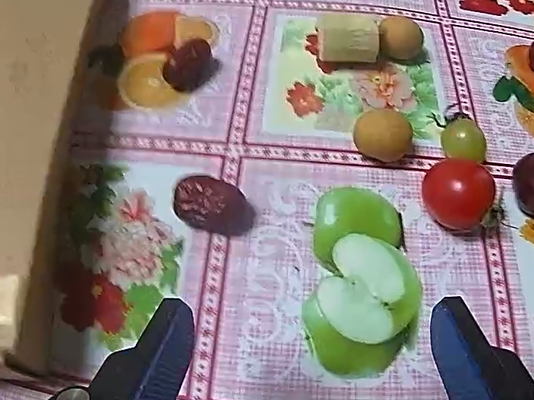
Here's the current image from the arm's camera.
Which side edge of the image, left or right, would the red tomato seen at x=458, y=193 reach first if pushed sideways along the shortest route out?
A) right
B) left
A
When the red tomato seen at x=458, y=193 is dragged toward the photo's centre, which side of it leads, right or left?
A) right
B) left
B
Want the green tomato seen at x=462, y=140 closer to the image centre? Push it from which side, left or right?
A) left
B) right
B
